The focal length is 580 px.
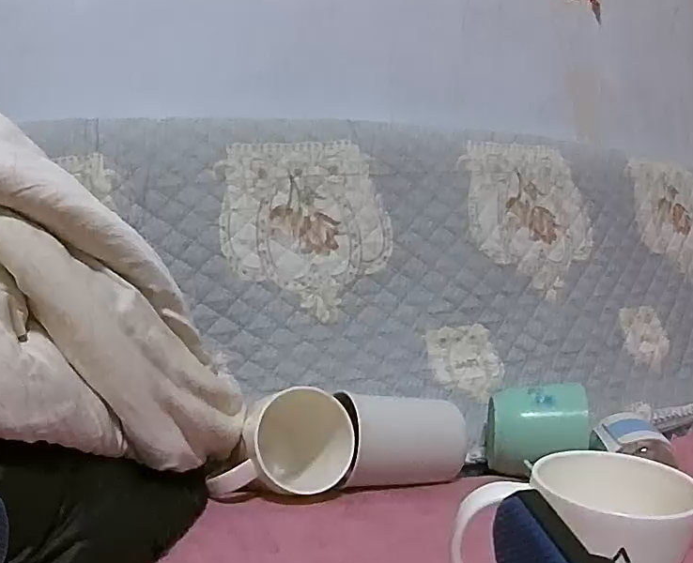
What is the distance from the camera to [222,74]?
0.686 meters

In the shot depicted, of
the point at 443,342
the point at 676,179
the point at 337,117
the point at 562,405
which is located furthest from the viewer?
the point at 676,179

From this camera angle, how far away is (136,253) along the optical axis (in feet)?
1.209

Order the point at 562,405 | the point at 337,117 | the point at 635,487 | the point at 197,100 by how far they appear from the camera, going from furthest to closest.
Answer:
the point at 337,117
the point at 197,100
the point at 562,405
the point at 635,487

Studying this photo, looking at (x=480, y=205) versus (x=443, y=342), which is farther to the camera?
(x=480, y=205)

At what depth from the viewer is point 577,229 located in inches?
28.38

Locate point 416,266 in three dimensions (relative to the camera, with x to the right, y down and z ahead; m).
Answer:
(0.079, -0.018, 0.647)

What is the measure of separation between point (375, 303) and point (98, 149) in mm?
345

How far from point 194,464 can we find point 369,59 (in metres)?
0.576

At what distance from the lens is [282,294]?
60.1 cm

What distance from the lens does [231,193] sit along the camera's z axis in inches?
23.90

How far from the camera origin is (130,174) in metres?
0.581

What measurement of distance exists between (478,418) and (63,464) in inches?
16.85

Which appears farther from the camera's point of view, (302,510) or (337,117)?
(337,117)

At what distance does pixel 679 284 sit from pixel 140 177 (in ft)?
2.448

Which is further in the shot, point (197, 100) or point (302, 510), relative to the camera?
point (197, 100)

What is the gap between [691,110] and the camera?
0.920 metres

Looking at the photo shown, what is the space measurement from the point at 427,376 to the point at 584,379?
21.2 centimetres

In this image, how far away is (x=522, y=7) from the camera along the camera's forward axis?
2.642 ft

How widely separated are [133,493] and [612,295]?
64.0 cm

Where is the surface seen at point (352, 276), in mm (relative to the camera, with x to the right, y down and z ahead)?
(7, -6, 626)

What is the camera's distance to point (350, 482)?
0.434 metres

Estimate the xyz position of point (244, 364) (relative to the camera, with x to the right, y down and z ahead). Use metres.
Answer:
(-0.102, 0.084, 0.572)
